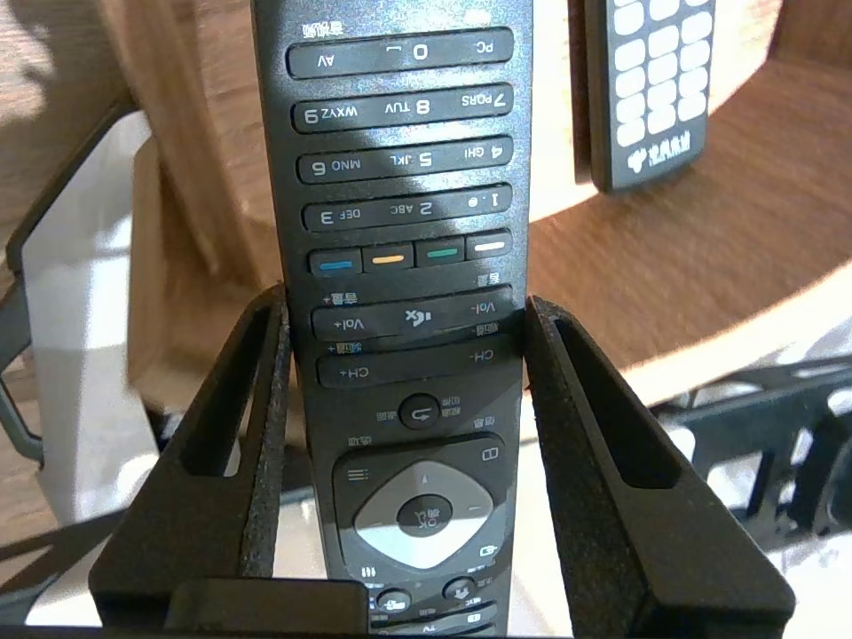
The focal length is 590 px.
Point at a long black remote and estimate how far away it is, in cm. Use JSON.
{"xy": [408, 177], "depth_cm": 9.7}
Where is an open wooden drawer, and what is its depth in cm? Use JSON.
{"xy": [771, 205], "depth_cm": 23.3}
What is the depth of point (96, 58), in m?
0.599
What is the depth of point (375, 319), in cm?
10.4
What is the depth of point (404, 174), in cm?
9.6
